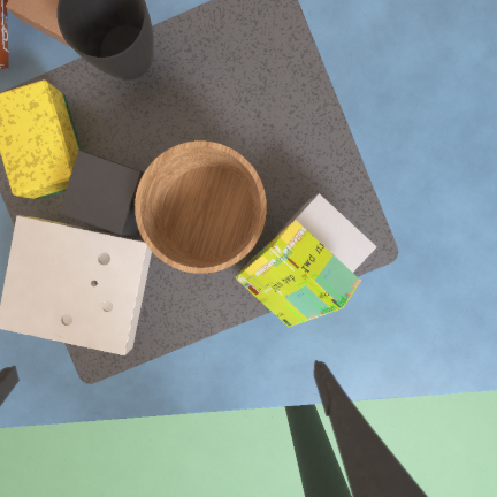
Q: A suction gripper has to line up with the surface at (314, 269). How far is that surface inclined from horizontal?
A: ~30 degrees
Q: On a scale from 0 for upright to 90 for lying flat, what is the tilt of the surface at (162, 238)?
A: ~6 degrees
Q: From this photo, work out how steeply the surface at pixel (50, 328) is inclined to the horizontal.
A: ~0 degrees
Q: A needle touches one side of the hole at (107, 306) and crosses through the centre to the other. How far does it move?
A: ~1 cm
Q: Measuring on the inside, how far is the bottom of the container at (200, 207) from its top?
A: ~6 cm
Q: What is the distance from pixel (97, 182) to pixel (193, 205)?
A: ~9 cm
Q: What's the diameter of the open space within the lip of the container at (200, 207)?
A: ~9 cm
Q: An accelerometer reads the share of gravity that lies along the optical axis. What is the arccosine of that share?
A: ~2 degrees
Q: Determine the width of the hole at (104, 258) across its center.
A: ~1 cm
